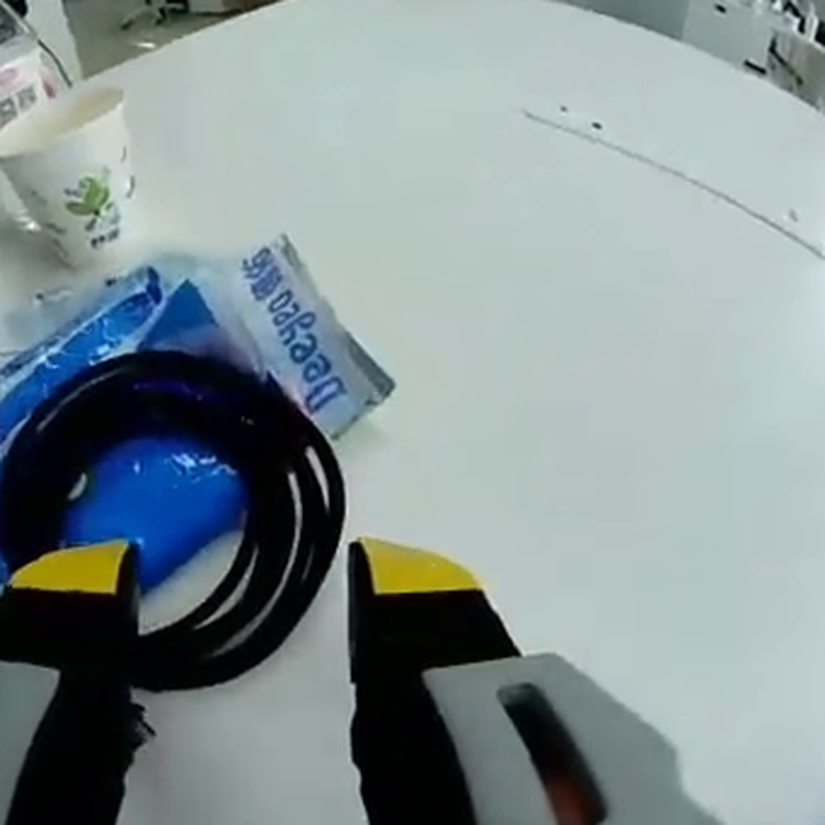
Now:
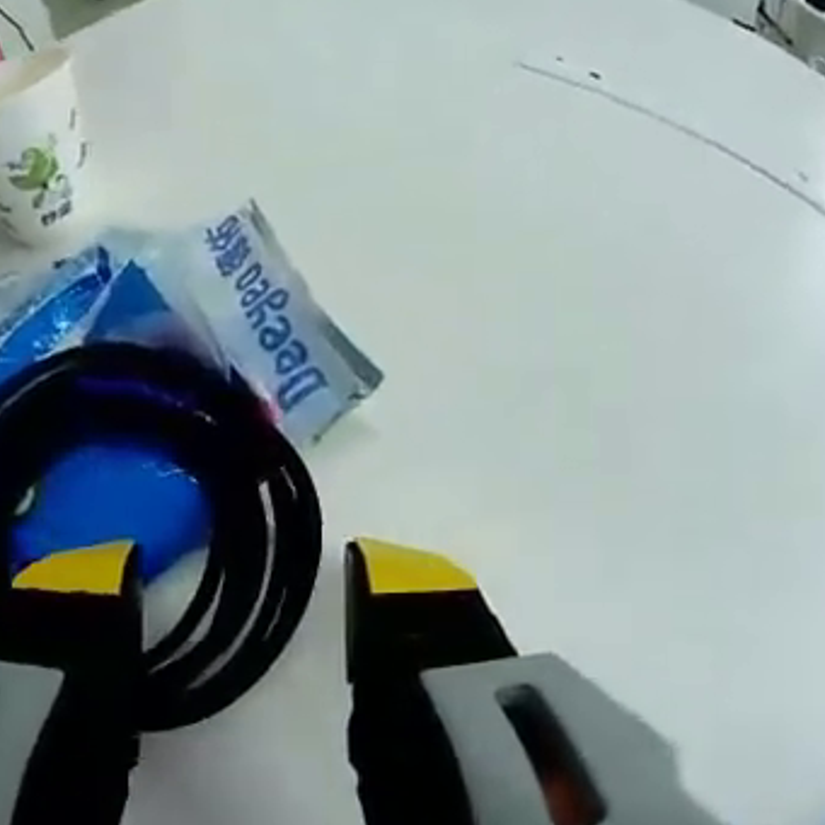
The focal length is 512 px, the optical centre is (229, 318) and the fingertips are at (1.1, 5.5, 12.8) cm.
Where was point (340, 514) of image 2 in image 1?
[355, 503]
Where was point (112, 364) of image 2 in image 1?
[162, 369]
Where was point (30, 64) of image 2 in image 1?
[84, 99]
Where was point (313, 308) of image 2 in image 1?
[337, 328]
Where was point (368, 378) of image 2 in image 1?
[382, 387]
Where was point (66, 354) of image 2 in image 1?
[120, 359]
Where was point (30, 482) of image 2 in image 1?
[82, 471]
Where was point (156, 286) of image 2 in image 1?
[206, 303]
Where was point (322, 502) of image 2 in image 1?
[347, 489]
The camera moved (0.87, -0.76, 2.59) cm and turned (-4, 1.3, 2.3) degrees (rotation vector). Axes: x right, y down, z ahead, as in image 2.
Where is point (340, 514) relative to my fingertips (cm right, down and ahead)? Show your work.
In image 1: (355, 503)
Lens distortion: small
With the camera's turn undone = (355, 503) rotated by (4, -1.3, -2.3) degrees = (347, 458)
Parallax in y = 458 - 514 = -56 px
Pixels from centre = 458 - 318 = 140 px
Depth = (focal length × move down - pixels from centre × move ahead) / parallax = (512 × (-0.76) - 140 × 2.59) / (-56) = (-389.12 - 362.6) / (-56) = -751.72 / (-56) = 13.4 cm
Right of the camera ≈ 3.1 cm
Down from the camera ≈ 5.5 cm
Offset = (right, down, depth) - fingertips = (3.1, 5.5, 13.4) - (1.1, 5.5, 12.8) = (2.0, 0.0, 0.6) cm
Between the fingers? maybe
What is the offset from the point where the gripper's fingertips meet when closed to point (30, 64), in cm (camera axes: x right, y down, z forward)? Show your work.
In image 1: (84, 99)
Lens distortion: too large to triangulate
Depth ≈ 21.7 cm
Right of the camera ≈ -9.9 cm
Down from the camera ≈ -12.6 cm
Offset = (right, down, depth) - fingertips = (-9.9, -12.6, 21.7) - (1.1, 5.5, 12.8) = (-11.0, -18.1, 8.9) cm
Between the fingers? no
